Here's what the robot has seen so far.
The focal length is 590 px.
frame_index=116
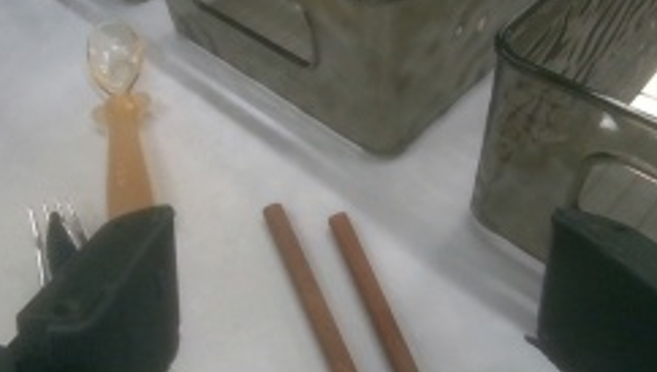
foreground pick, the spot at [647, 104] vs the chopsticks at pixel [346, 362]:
the chopsticks at pixel [346, 362]
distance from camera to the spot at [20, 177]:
256 millimeters
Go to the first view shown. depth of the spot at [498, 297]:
200 millimeters
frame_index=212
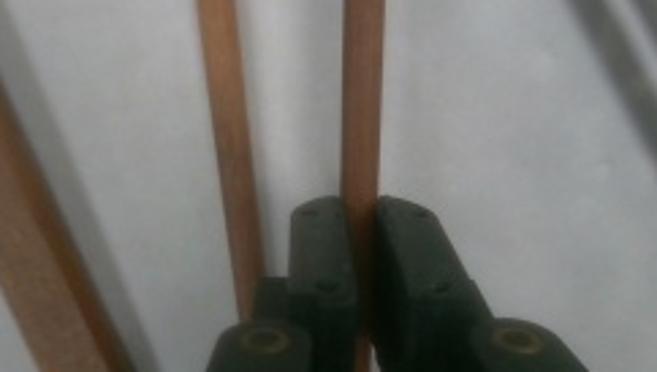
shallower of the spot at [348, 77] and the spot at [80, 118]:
the spot at [348, 77]
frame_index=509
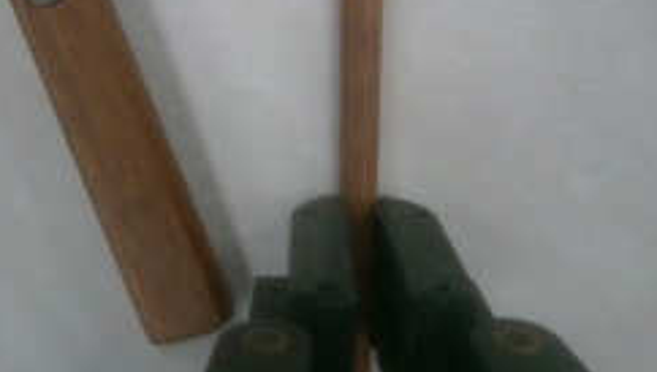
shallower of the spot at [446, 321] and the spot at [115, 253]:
the spot at [446, 321]
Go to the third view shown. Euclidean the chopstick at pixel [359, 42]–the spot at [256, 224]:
37 millimeters
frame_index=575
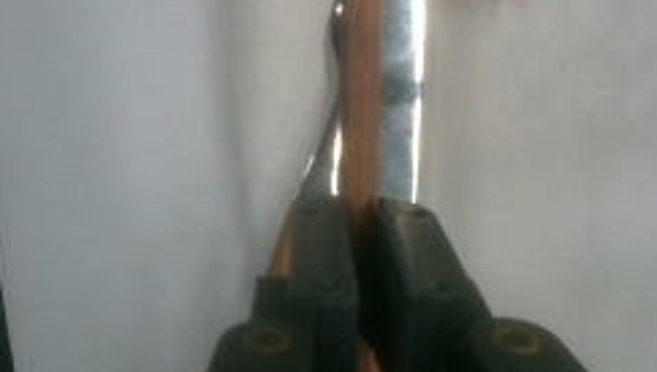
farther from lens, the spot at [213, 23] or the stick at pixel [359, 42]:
the spot at [213, 23]
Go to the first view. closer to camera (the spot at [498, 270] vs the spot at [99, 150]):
the spot at [498, 270]
